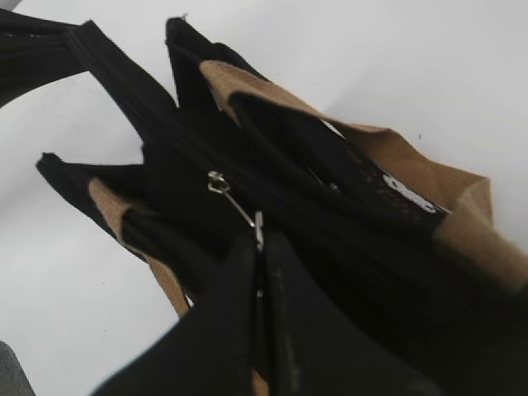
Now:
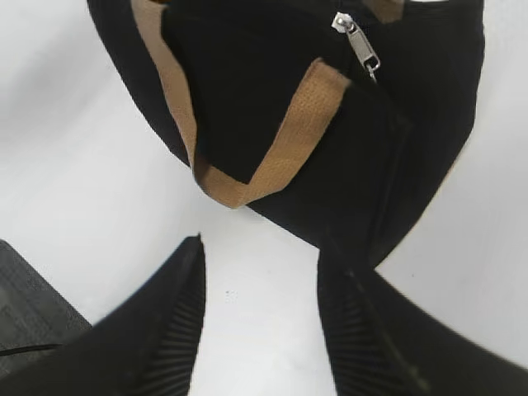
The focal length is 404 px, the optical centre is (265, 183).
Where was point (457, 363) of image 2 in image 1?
on the gripper
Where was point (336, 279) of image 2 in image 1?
on the gripper
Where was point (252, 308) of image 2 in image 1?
out of view
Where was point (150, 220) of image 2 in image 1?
hidden
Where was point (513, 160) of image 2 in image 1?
out of view
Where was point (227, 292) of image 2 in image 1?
out of view
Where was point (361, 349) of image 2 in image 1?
on the gripper
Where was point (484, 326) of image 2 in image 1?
out of view
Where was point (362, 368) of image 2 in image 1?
on the gripper
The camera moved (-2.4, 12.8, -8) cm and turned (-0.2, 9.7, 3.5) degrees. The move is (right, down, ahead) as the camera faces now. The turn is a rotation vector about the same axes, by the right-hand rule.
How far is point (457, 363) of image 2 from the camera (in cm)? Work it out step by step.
Same point in image 1: it moves with the camera, so can't triangulate
Estimated depth ≈ 6.2 cm
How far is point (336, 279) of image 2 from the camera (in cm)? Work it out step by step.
Same point in image 1: it moves with the camera, so can't triangulate
Estimated depth ≈ 9.8 cm
